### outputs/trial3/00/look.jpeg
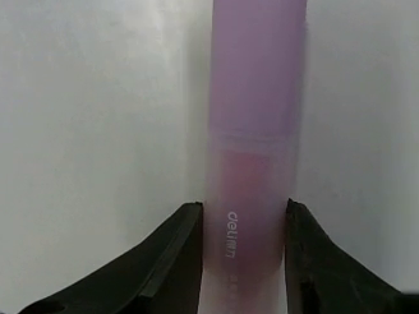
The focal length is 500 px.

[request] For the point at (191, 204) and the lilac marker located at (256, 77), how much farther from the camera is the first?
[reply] 21 millimetres
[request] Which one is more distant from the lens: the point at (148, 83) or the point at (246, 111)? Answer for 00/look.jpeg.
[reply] the point at (148, 83)
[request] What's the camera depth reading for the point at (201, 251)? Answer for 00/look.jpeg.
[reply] 136 millimetres
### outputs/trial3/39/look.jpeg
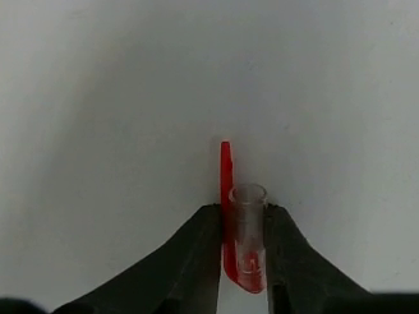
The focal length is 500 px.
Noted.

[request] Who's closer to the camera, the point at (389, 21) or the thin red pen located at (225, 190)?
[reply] the point at (389, 21)
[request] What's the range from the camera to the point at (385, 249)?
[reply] 150 millimetres
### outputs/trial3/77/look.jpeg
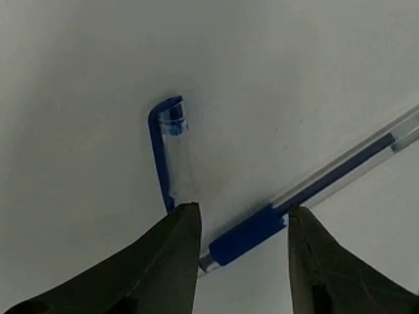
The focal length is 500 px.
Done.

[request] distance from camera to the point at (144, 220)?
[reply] 189 millimetres
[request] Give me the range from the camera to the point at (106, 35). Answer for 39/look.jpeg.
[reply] 129 millimetres
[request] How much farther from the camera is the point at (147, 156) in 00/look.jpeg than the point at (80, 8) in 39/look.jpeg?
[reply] 29 millimetres
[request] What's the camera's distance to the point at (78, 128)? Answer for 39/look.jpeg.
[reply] 142 millimetres
